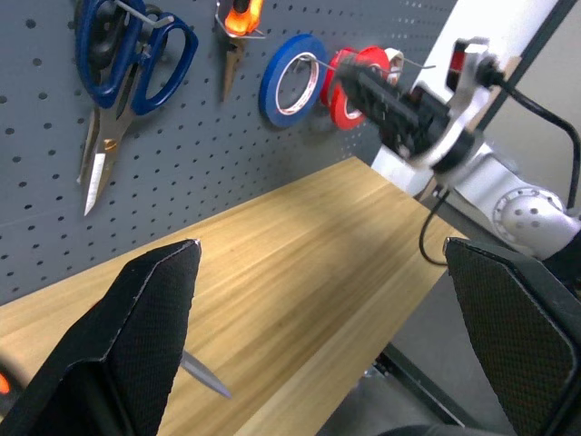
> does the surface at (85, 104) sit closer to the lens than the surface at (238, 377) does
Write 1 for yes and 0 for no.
1
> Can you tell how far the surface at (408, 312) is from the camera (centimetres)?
48.7 centimeters
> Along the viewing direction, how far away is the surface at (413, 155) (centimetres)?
33.7 centimeters
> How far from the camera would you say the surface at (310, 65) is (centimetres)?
43.1 centimeters
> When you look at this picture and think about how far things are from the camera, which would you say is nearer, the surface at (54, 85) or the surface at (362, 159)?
the surface at (54, 85)
